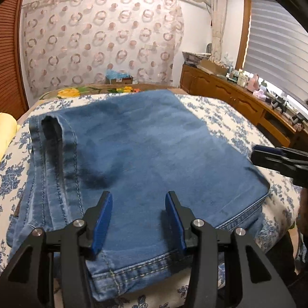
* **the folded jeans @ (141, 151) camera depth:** 0.18 metres
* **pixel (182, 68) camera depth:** 2.07 metres
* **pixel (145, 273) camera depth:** 0.07 metres
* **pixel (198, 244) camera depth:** 0.06 metres
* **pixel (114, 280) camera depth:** 0.06 metres
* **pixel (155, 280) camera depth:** 0.07 metres
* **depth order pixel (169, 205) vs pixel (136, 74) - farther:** Pixel (136, 74)
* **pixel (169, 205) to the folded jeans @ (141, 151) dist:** 0.09 metres
